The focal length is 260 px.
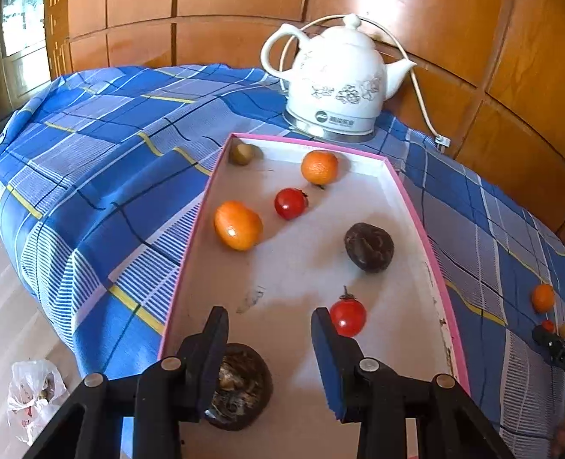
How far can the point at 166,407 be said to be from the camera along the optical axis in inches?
2.06

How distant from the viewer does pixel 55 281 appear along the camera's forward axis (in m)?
0.155

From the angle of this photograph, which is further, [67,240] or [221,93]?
[221,93]

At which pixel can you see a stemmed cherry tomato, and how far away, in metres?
(349,317), 0.152 metres

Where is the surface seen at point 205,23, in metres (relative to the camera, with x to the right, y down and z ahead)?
(-0.187, -0.539, 0.507)

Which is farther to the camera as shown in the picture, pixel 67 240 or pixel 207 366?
pixel 67 240

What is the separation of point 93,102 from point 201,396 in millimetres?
632

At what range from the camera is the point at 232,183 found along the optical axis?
0.845 feet

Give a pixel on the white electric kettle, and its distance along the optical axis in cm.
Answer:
[335,83], 31.3 cm

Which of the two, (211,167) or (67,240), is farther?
(211,167)

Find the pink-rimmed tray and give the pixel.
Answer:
(202, 220)

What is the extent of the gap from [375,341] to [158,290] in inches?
6.22

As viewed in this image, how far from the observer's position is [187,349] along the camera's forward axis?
79 millimetres

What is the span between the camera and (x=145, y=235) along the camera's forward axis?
20.0 centimetres

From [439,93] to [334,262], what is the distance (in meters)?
0.455

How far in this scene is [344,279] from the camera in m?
0.199

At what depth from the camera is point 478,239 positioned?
0.917 feet

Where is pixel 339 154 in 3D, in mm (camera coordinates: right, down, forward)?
(68, -88, 297)

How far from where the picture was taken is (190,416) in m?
0.058

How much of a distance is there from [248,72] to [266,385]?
641 millimetres
